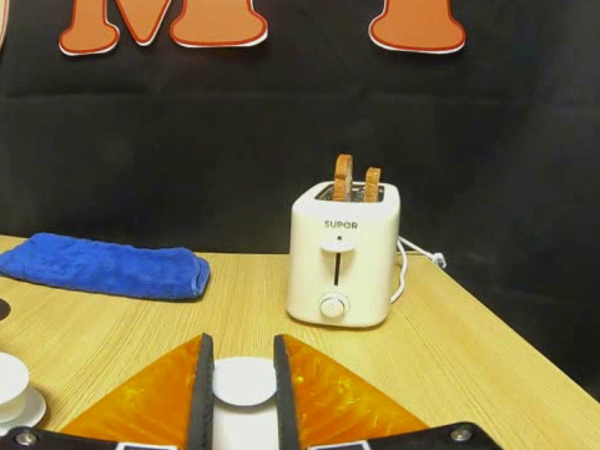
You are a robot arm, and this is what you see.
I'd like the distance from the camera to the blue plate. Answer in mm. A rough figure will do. I'd need a view that shows the blue plate, and this one doesn't.
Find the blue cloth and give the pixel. (96, 267)
